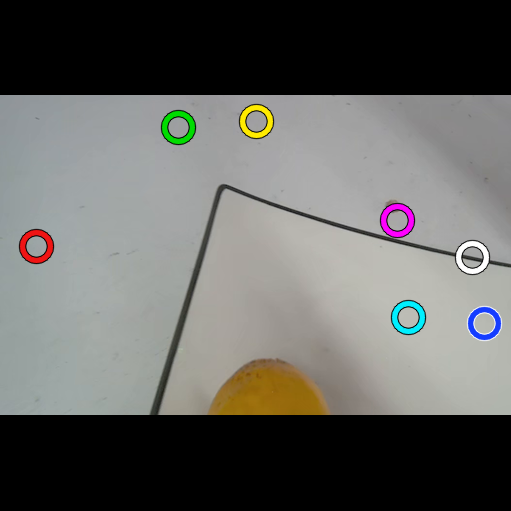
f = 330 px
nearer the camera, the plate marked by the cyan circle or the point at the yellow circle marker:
The plate marked by the cyan circle.
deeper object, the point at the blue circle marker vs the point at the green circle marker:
The point at the green circle marker.
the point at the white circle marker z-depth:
22.8 cm.
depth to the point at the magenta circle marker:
23.4 cm.
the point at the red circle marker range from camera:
17.7 cm.
